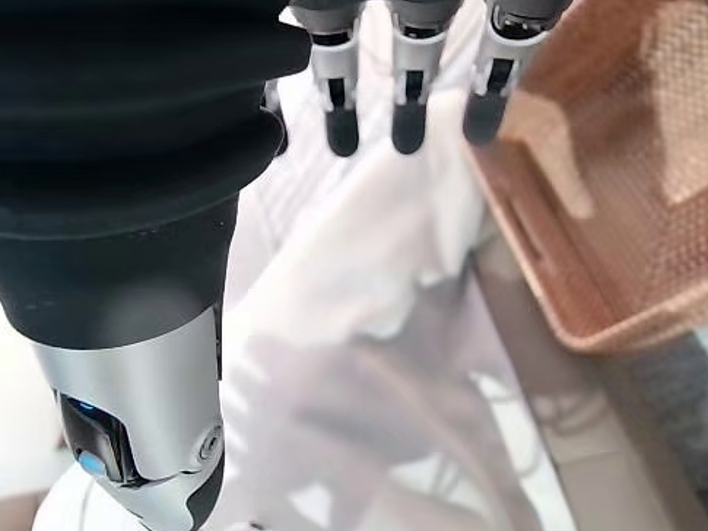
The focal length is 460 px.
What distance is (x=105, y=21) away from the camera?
4.2 cm

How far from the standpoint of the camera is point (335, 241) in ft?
1.59

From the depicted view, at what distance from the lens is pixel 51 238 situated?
0.05 meters

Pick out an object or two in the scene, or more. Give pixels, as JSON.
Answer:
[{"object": "basket", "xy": [686, 80]}]

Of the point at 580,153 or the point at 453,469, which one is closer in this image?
the point at 453,469

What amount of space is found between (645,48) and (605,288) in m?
0.24

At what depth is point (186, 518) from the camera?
3.11 inches

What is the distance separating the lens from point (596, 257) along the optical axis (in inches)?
18.76

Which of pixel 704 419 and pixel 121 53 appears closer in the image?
pixel 121 53

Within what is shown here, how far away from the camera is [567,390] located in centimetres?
40.7

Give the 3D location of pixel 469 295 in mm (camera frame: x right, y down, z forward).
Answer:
(119, 31, 475)

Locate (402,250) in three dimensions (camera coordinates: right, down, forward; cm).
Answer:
(5.0, -1.6, 46.5)

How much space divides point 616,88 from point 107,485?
0.56 meters

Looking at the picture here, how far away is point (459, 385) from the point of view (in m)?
0.44

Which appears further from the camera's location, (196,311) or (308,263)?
(308,263)

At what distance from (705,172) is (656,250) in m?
0.08

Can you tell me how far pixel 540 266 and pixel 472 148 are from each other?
0.500 ft

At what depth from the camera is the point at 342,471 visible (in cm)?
38.3
